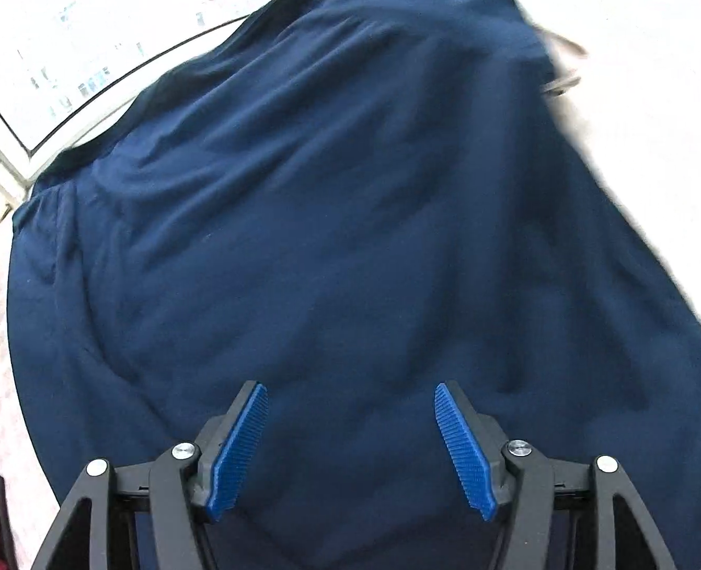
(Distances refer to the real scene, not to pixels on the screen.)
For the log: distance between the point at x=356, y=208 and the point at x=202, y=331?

10.6 centimetres.

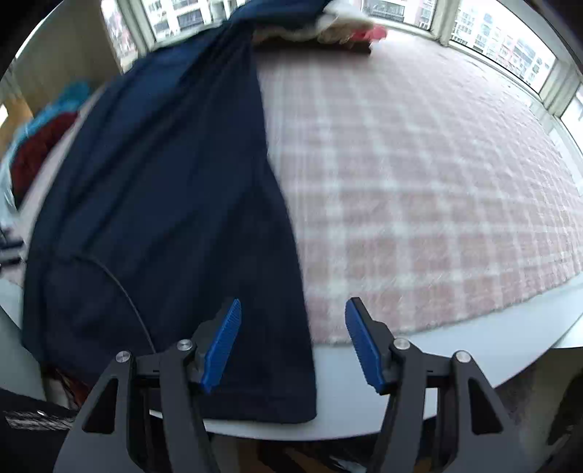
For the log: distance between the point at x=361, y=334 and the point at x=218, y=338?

6.0 centimetres.

